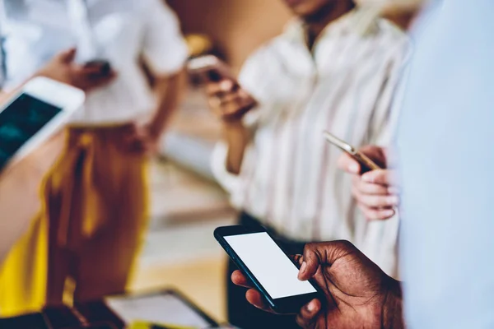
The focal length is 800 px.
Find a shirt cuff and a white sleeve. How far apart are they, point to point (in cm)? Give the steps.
Shirt cuff: at (221, 169), depth ≈ 178.6 cm
White sleeve: at (250, 121), depth ≈ 171.0 cm
Gap in the image plane ≈ 12.1 cm
Depth gap = 178.6 − 171.0 = 7.6 cm
Straight-line distance = √(gap in the image plane² + depth gap²) = √(12.1² + 7.6²) = 14.3 cm
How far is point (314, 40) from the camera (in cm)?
162.1
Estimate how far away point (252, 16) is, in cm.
192.4
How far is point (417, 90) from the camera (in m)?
0.940
